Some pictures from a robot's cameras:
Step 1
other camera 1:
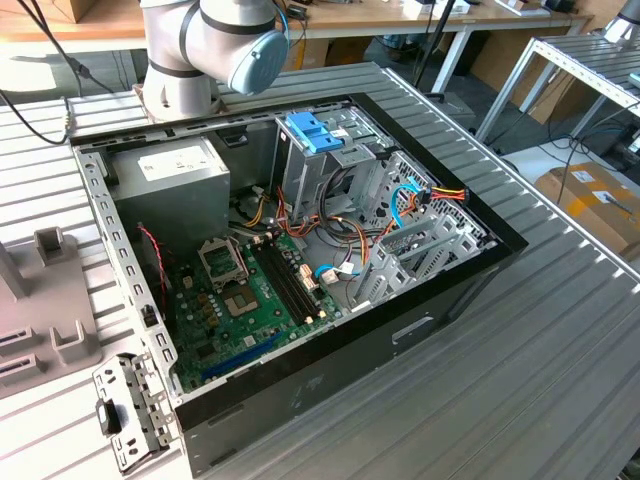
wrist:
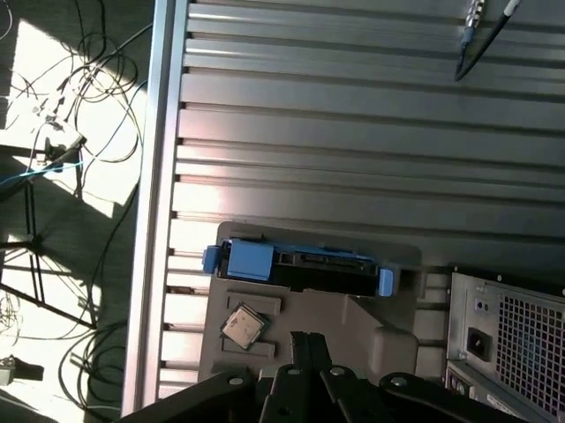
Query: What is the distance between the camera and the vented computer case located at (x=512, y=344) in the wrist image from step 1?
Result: The estimated depth of the vented computer case located at (x=512, y=344) in the wrist image from step 1 from the camera is 28.9 cm.
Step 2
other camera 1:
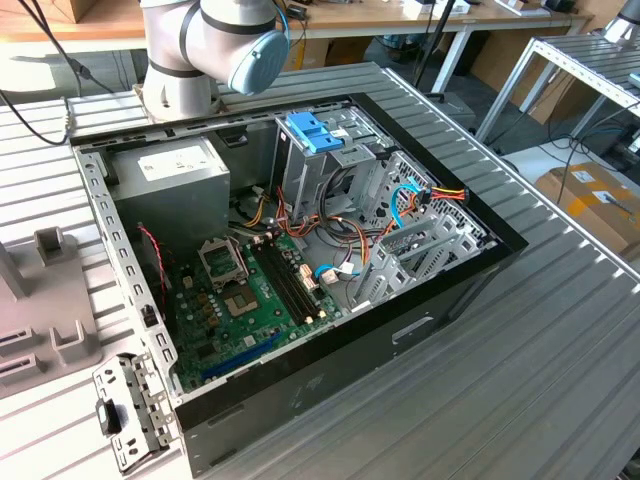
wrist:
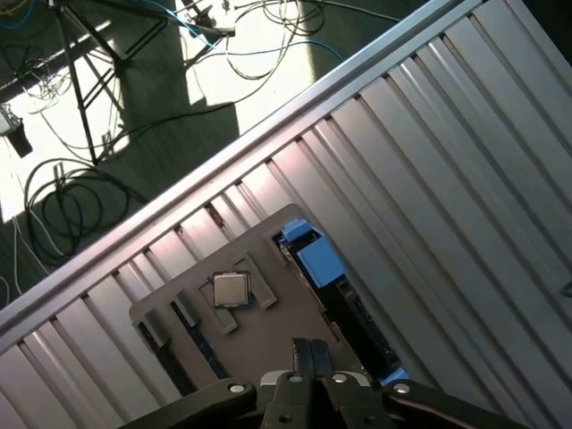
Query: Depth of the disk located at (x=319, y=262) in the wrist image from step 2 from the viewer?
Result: The disk located at (x=319, y=262) in the wrist image from step 2 sits 21.6 cm from the camera.
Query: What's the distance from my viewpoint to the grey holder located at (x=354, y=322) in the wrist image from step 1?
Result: The distance from the camera to the grey holder located at (x=354, y=322) in the wrist image from step 1 is 32.4 cm.
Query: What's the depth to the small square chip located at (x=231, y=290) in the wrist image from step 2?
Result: Looking through the camera, the small square chip located at (x=231, y=290) in the wrist image from step 2 is about 35.1 cm away.
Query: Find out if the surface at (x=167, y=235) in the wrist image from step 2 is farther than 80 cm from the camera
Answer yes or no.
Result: No.
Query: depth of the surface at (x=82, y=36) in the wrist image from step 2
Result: The surface at (x=82, y=36) in the wrist image from step 2 appears at a camera distance of 120.0 cm.
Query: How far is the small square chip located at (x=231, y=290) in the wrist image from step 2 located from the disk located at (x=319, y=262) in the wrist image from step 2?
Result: In the real scene, the small square chip located at (x=231, y=290) in the wrist image from step 2 and the disk located at (x=319, y=262) in the wrist image from step 2 are separated by 16.1 cm, point to point.
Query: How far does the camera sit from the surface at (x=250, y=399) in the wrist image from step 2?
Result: The camera is separated from the surface at (x=250, y=399) in the wrist image from step 2 by 10.2 cm.
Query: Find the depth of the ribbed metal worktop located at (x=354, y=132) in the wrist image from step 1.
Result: The z-distance from the camera to the ribbed metal worktop located at (x=354, y=132) in the wrist image from step 1 is 38.0 cm.
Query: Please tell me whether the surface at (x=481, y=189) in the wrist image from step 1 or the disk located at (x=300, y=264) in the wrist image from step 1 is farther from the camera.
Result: Of the surface at (x=481, y=189) in the wrist image from step 1 and the disk located at (x=300, y=264) in the wrist image from step 1, the more distant from the viewpoint is the surface at (x=481, y=189) in the wrist image from step 1.
